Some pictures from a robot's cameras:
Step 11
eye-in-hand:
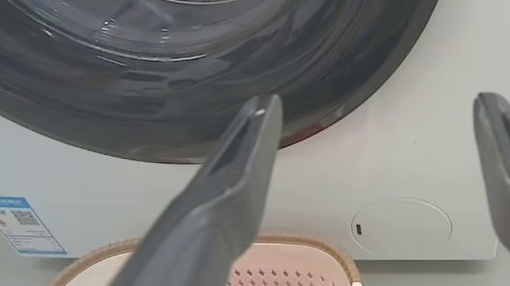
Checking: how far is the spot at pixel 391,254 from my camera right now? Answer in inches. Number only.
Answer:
22.2
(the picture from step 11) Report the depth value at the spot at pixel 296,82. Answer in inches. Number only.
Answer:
16.5
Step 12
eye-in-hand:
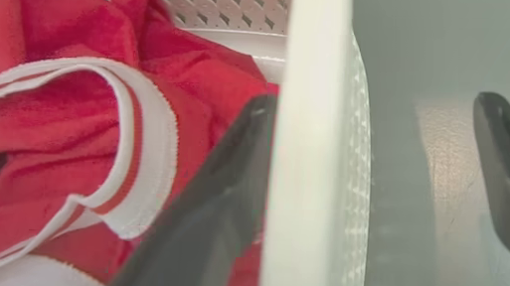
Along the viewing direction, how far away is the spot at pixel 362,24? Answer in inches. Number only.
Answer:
10.0
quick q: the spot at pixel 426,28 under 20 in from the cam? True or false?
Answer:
True
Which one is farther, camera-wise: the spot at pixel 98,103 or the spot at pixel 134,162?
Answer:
spot at pixel 98,103
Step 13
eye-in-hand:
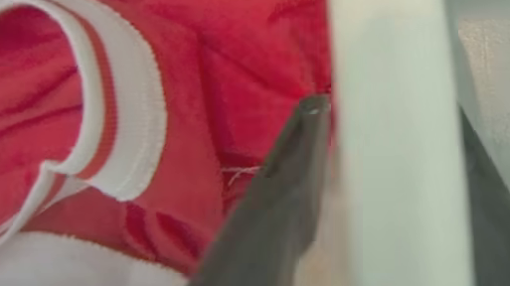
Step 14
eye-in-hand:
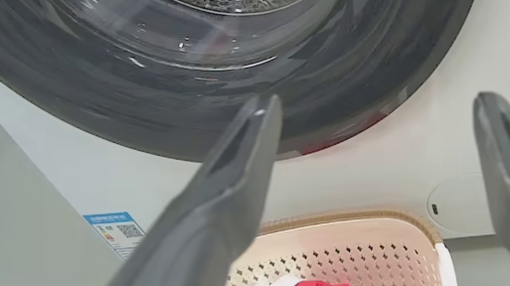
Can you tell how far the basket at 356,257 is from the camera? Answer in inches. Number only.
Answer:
20.6
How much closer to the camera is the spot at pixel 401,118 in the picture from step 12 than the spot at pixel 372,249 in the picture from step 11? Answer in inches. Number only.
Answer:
12.9
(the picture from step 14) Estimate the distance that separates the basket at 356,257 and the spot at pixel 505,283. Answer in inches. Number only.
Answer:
7.6
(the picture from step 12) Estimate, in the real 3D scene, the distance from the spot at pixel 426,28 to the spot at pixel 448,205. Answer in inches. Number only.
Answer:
3.6
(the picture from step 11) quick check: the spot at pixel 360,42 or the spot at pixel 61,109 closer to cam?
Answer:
spot at pixel 360,42
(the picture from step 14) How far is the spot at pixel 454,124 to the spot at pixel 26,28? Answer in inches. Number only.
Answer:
16.0
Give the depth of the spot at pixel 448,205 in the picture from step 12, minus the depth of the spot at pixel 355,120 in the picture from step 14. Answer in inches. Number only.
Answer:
-9.2
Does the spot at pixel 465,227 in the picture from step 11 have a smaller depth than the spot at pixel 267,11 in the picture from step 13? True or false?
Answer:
False
